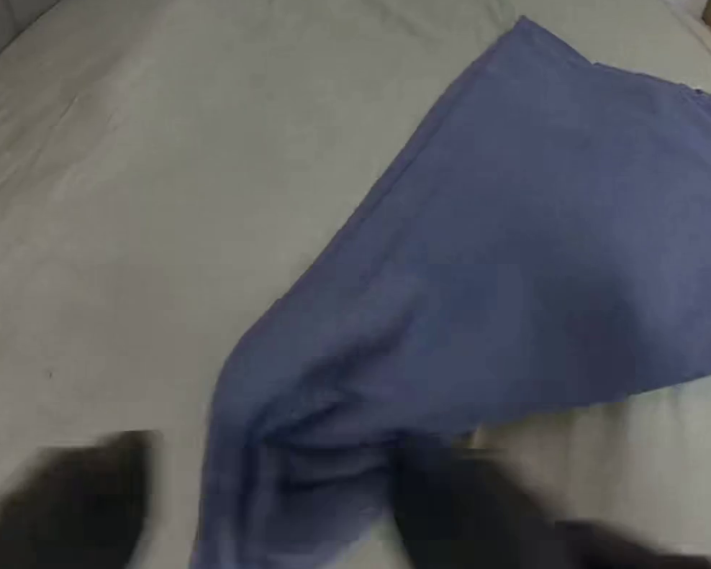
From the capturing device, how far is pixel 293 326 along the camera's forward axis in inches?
7.15

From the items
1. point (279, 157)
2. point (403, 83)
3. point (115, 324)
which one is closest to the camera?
point (115, 324)

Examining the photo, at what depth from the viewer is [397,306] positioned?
7.60 inches

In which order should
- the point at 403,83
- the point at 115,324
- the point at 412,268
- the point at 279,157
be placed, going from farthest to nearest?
the point at 403,83
the point at 279,157
the point at 412,268
the point at 115,324

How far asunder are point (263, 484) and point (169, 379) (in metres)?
0.061

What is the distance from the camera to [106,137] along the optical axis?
0.230 metres

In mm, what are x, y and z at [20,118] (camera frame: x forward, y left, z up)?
(235, 265, 137)

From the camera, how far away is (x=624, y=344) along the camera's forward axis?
0.199 meters

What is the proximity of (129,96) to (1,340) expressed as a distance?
0.203 meters

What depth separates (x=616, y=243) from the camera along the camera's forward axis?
231 millimetres

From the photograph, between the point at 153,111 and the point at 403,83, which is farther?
the point at 403,83

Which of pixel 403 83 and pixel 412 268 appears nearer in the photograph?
pixel 412 268

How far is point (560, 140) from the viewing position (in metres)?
0.279

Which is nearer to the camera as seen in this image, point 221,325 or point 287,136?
point 221,325

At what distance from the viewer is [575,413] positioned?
183mm

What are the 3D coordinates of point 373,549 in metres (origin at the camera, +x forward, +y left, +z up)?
(0.144, -0.012, -0.106)

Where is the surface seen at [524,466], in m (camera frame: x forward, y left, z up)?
(0.169, -0.080, -0.082)

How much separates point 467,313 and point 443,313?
1.3cm

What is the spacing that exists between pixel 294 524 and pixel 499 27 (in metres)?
0.477

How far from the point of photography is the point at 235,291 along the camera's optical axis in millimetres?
189

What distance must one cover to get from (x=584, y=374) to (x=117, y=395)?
224 mm

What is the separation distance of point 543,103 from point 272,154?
231mm

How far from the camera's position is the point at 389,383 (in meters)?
0.176
